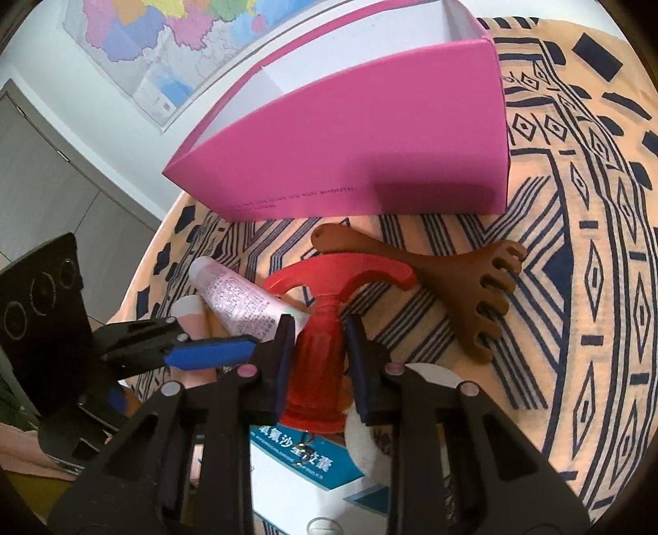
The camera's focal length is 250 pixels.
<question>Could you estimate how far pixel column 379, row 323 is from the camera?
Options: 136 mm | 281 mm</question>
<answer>136 mm</answer>
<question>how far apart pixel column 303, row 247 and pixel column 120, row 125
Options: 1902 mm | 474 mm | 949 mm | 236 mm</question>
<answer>949 mm</answer>
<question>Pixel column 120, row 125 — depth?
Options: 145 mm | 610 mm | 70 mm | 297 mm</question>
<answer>610 mm</answer>
